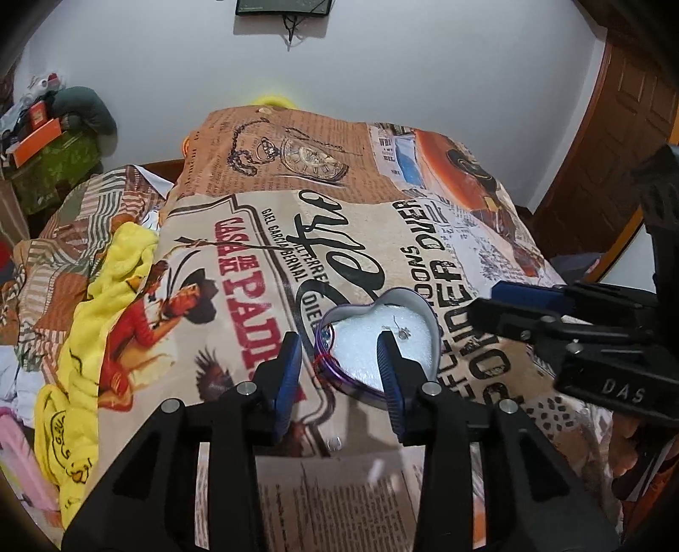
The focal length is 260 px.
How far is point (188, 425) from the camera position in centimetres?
6.2

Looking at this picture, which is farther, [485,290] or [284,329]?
[485,290]

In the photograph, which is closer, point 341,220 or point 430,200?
point 341,220

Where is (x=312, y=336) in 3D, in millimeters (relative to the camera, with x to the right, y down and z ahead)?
(-23, 53, 215)

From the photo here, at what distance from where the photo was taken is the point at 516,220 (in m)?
0.514

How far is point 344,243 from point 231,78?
116.4 cm

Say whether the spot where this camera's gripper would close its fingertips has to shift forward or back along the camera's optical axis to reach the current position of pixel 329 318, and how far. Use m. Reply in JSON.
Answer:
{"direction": "forward", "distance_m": 0.067}

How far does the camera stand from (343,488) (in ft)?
0.437

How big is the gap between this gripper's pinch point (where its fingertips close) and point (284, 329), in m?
0.096

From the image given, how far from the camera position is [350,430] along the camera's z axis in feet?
0.554

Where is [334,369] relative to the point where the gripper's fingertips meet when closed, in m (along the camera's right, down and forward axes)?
(-0.004, 0.033, 0.046)

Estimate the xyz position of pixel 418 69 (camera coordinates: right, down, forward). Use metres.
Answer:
(0.390, -1.020, 0.968)

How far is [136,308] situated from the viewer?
200 mm

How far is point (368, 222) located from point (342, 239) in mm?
62

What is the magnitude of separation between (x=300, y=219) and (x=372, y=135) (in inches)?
17.83

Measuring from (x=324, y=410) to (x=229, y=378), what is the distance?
0.074m

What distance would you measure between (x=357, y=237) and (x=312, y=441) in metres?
0.227

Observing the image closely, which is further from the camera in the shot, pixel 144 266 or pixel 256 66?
pixel 256 66

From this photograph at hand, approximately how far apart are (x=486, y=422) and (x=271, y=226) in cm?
29.6

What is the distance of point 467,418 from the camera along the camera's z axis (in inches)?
2.56

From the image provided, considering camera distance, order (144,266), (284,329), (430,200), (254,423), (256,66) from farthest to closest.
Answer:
(256,66), (430,200), (144,266), (284,329), (254,423)

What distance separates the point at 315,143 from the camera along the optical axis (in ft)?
1.693

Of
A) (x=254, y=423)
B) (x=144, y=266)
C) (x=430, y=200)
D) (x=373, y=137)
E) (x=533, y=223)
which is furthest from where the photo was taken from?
(x=533, y=223)

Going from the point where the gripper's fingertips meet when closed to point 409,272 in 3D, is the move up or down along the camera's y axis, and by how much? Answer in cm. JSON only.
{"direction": "up", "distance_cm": 3.6}

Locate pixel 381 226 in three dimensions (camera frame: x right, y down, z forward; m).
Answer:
(0.054, -0.062, 0.335)

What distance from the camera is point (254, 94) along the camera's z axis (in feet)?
3.190

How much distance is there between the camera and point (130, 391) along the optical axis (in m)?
0.159
